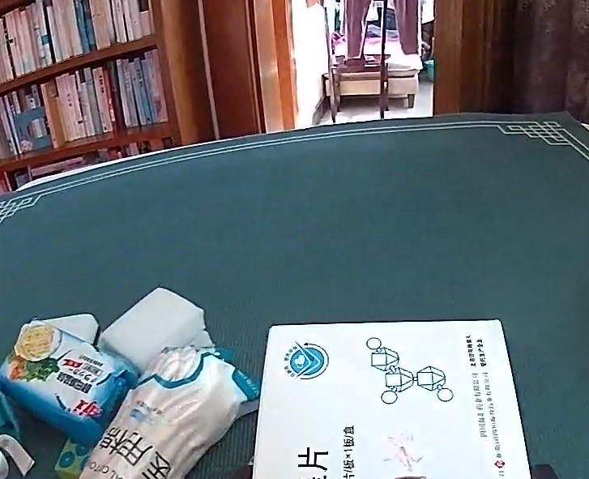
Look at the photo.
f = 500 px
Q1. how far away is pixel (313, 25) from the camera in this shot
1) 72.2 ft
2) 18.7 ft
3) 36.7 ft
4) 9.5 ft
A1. 4

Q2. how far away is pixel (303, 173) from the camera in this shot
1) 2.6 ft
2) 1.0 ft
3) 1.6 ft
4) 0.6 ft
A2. 3

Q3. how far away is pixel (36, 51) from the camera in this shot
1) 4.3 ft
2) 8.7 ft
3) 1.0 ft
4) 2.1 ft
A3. 1

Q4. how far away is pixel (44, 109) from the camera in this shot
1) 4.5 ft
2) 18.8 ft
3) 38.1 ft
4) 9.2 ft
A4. 1

